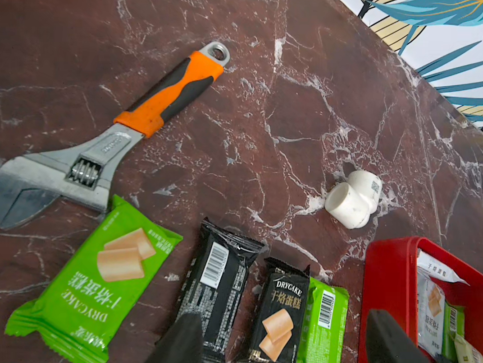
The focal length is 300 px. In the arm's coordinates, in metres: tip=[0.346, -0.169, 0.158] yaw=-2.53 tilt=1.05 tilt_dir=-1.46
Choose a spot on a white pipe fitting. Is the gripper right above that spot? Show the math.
White pipe fitting: at (353, 199)
Going straight down, the gripper lands at: (143, 305)
Gap right in the image ≈ 0.170 m
Gap up in the image ≈ 0.084 m
Image right, in the arm's axes = (cos(yaw), sin(yaw)) = (cos(-2.53), sin(-2.53)) = (-0.819, -0.574)
Image up, in the arm's axes = (-sin(yaw), cos(yaw)) = (0.574, -0.819)
Move = gap right × image right + gap up × image up = 0.170 × (-0.819, -0.574) + 0.084 × (0.574, -0.819) = (-0.091, -0.166) m
New position = tip + move = (0.346, -0.169) + (-0.091, -0.166) = (0.255, -0.335) m
Length of the move = √((-0.091)² + (-0.166)²) = 0.189 m
Lined up (within 0.02 m)? 0.189 ≥ 0.02, so no
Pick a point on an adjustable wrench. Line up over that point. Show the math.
Adjustable wrench: at (114, 149)
Going straight down, the gripper lands at: (143, 305)
Gap right in the image ≈ -0.038 m
Gap up in the image ≈ 0.090 m
Image right, in the arm's axes = (cos(yaw), sin(yaw)) = (cos(-2.53), sin(-2.53)) = (-0.819, -0.574)
Image up, in the arm's axes = (-sin(yaw), cos(yaw)) = (0.574, -0.819)
Move = gap right × image right + gap up × image up = -0.038 × (-0.819, -0.574) + 0.090 × (0.574, -0.819) = (0.083, -0.052) m
New position = tip + move = (0.346, -0.169) + (0.083, -0.052) = (0.429, -0.221) m
Length of the move = √(0.083² + (-0.052)²) = 0.098 m
Lined up to begin with (within 0.02 m)? 0.098 ≥ 0.02, so no
